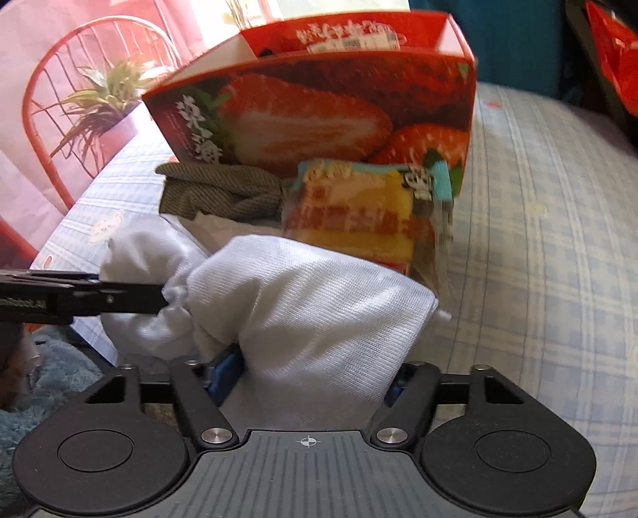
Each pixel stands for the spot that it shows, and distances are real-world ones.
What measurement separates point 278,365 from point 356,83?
18.5 cm

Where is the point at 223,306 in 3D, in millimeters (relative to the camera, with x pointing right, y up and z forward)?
(-35, -11, 123)

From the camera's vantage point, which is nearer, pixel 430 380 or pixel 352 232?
pixel 430 380

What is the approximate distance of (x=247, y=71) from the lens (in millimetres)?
186

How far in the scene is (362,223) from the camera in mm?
171

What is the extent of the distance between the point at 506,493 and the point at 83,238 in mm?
486

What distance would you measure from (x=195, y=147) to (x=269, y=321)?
25.2 centimetres

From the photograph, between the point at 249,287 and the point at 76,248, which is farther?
the point at 76,248

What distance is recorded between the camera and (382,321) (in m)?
0.103

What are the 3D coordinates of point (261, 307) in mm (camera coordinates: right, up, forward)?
(-17, -11, 116)

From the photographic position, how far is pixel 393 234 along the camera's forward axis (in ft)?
0.538

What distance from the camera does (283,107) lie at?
20.9 cm

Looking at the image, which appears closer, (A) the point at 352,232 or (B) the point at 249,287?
(B) the point at 249,287

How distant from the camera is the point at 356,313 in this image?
0.105m

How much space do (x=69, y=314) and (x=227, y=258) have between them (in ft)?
0.289

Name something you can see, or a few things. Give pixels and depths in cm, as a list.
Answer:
- yellow cake packet (359,223): 17.1 cm
- red open-topped strawberry box (319,108): 20.1 cm
- plant (100,100): 40.7 cm
- white cloth (311,295): 11.2 cm

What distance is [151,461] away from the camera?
4.5 centimetres

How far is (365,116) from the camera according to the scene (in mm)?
194
